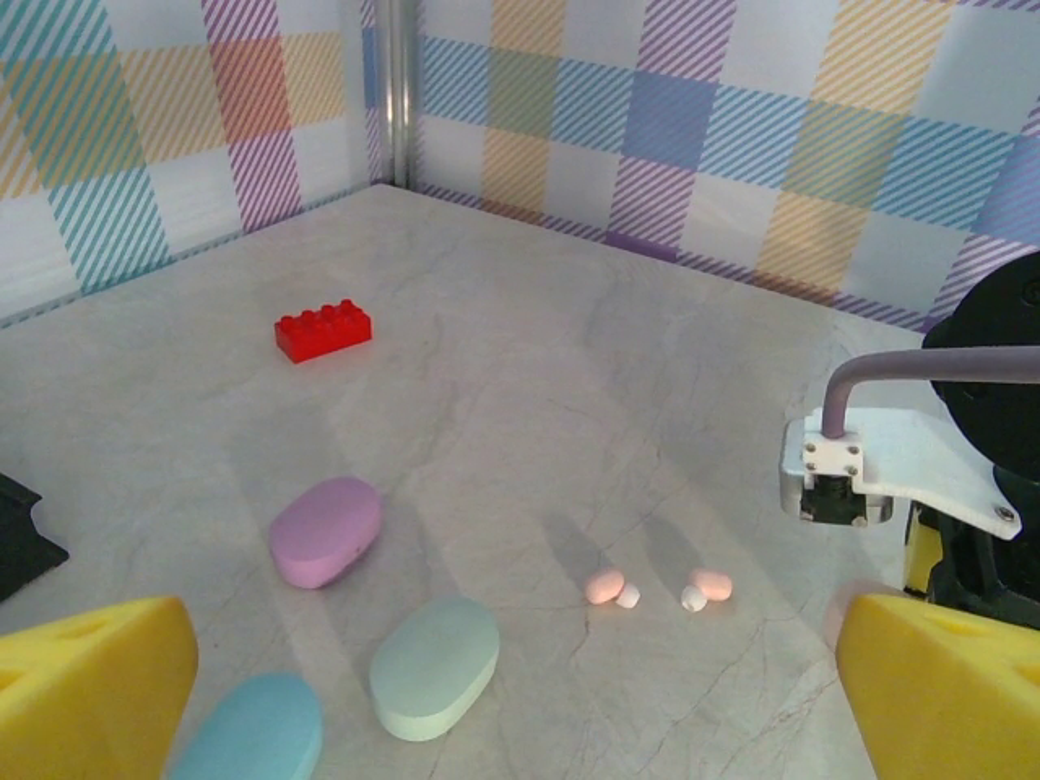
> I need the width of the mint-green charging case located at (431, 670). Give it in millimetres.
That'd be about 43 millimetres.
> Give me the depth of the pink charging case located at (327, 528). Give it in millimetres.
304 millimetres.
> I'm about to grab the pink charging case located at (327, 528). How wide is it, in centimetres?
5.8 centimetres wide.
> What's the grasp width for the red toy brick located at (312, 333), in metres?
About 0.031 metres, judging by the image.
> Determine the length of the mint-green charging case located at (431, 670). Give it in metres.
close to 0.060 metres
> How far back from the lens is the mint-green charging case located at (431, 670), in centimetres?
Close to 24.9 centimetres.
